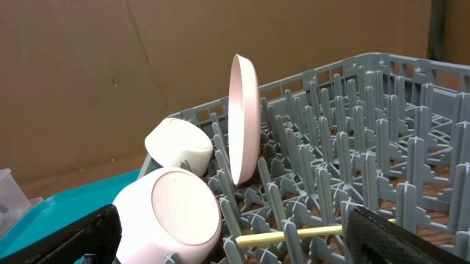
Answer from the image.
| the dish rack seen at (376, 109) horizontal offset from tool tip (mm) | 260 to the right |
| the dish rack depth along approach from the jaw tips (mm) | 339 |
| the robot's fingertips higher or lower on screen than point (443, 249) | higher |
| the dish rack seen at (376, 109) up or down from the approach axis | down |
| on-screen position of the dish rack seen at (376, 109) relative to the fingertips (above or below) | above |
